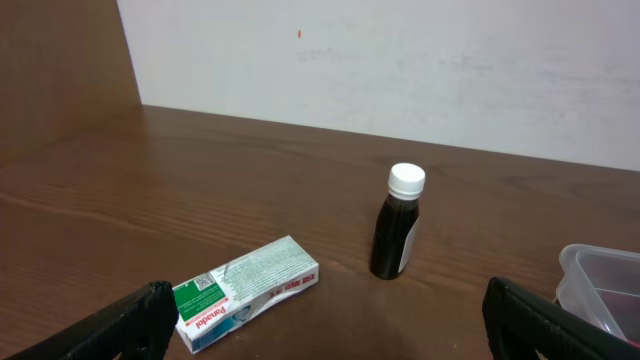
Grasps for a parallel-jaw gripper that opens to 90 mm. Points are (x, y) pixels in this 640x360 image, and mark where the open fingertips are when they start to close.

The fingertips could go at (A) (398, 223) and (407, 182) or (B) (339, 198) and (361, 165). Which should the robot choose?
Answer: A

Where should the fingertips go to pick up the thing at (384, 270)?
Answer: [[373, 196], [431, 208]]

